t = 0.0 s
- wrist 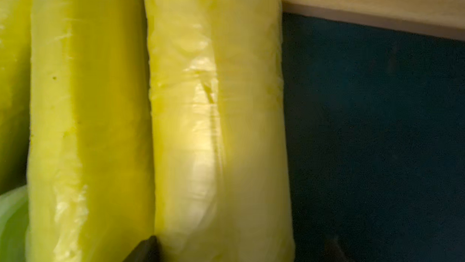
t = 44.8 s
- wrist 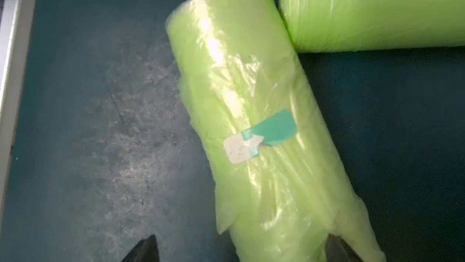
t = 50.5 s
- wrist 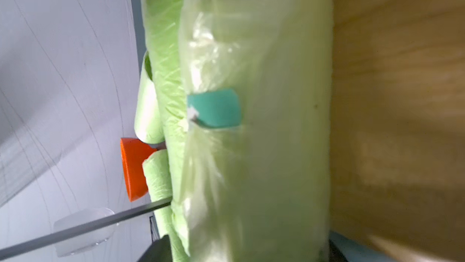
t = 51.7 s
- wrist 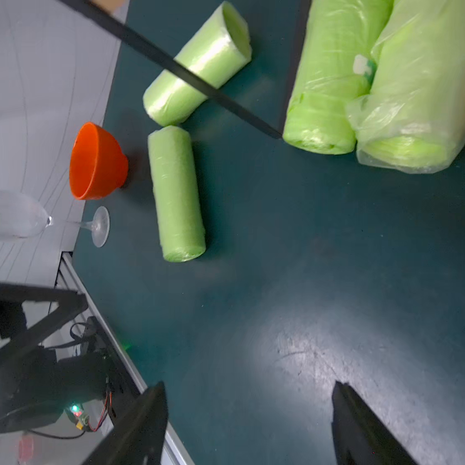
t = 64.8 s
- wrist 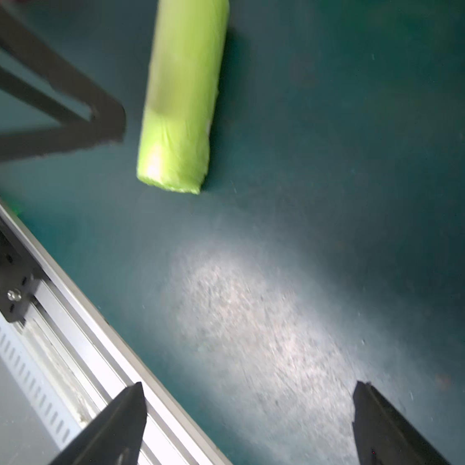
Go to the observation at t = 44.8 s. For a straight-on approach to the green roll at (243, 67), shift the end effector 1 mm left and 59 mm up.
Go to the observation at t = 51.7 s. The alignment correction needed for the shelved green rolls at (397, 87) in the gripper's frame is 74 mm right and 92 mm up.
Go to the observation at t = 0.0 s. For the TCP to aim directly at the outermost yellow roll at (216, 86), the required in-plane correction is 11 mm left and 58 mm up.
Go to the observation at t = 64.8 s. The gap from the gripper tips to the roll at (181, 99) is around 183 mm.
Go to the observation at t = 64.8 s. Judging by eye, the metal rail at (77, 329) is 281 mm from the camera.
